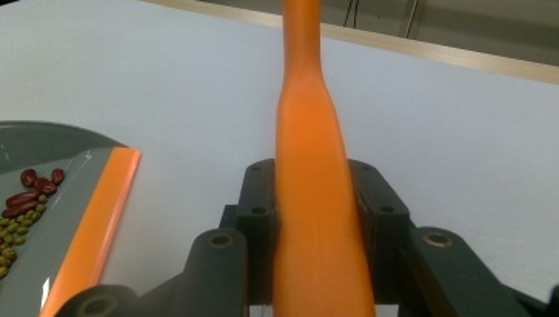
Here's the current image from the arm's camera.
the spot at (x=507, y=242) distance from lens (centimetres):
18.1
the spot at (x=524, y=163) z distance from camera (centimetres):
23.0
the spot at (x=368, y=53) distance to camera (centimetres):
35.8
estimated depth of the spot at (x=251, y=17) (centimetres):
48.0
range the spot at (x=259, y=88) to the spot at (x=524, y=163) (centimetres):
21.0
